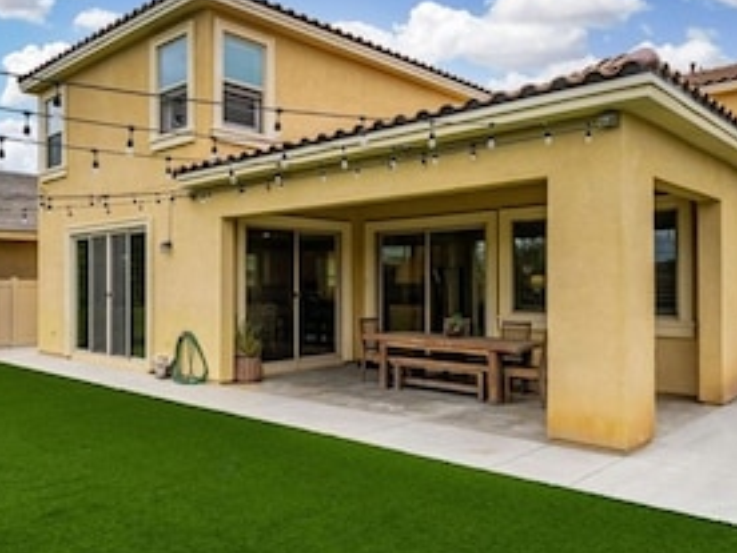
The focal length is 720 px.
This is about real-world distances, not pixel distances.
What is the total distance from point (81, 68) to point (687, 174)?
33.2ft

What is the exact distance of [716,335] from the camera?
8.92 meters

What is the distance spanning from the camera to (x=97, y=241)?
1267cm

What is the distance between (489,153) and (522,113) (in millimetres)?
614

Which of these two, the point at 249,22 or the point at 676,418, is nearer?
the point at 676,418

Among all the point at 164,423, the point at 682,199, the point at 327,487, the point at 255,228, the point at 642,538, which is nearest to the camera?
the point at 642,538

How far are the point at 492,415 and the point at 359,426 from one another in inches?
63.1

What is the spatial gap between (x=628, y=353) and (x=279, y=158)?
465 cm

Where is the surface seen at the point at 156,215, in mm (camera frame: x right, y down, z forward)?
(-3450, -983, 11262)

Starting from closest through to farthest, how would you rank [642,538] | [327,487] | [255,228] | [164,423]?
[642,538] → [327,487] → [164,423] → [255,228]

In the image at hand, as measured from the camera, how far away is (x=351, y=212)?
11.3m

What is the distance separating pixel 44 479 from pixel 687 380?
7609 millimetres

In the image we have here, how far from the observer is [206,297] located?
10.4m

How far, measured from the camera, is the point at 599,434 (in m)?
6.53

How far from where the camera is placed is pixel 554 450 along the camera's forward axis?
256 inches

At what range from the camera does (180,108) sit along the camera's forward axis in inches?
422

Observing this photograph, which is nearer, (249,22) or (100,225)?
(249,22)

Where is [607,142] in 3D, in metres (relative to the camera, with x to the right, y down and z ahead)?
(2.00, -1.14, 6.39)

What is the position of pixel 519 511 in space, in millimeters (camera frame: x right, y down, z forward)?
(964, 1551, 4850)

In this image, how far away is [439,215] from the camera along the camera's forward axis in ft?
36.4

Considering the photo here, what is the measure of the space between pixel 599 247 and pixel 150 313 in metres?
7.44

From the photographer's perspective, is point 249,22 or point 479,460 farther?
point 249,22

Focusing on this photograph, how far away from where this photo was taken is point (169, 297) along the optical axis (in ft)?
36.1
